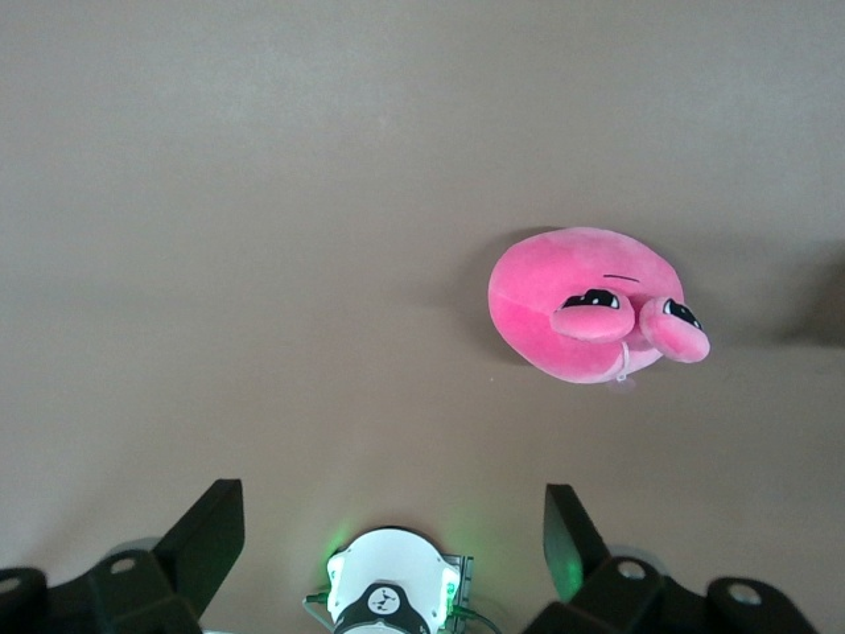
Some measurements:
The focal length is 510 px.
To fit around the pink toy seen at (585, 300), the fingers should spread 17.9 cm.
